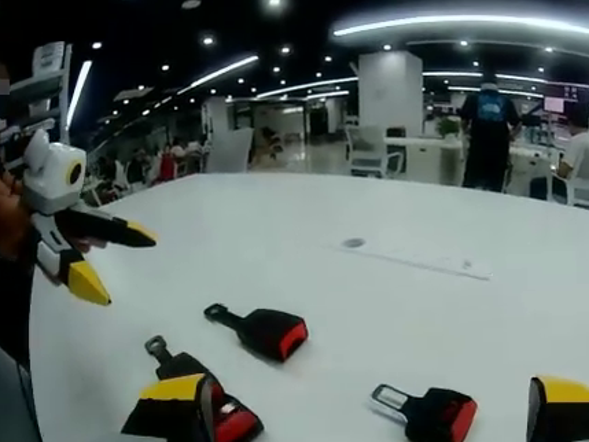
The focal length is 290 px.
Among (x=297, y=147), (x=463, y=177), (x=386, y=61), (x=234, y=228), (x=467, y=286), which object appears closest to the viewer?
(x=467, y=286)

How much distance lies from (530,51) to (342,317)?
6024 millimetres

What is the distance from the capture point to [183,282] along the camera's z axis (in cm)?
50.0

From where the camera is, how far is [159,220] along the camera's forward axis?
38.06 inches

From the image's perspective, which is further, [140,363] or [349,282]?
[349,282]

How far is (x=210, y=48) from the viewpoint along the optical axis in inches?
184.01

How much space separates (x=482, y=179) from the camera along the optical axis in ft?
7.121

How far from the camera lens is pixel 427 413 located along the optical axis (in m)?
0.173

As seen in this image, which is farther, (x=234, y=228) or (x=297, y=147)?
(x=297, y=147)

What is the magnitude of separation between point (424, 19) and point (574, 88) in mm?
2345

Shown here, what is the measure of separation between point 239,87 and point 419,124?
4.058m

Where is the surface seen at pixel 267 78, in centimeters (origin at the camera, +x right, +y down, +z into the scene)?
(-75.3, -318.9, 601.4)

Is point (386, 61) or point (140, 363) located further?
point (386, 61)

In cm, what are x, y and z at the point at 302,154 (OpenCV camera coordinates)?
(13.3, -134.2, 578.0)

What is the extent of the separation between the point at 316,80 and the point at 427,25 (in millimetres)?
2679

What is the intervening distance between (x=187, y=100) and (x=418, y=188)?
20.732ft

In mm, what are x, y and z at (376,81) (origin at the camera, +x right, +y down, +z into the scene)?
(1317, -2509, 4593)

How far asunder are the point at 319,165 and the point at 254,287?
4.838m

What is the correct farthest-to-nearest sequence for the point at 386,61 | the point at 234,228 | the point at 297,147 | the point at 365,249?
the point at 297,147, the point at 386,61, the point at 234,228, the point at 365,249

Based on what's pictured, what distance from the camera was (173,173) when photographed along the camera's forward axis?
510.2cm

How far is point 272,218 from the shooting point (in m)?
0.771

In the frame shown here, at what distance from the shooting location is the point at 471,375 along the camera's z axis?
21.4 centimetres

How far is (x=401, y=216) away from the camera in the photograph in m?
0.676
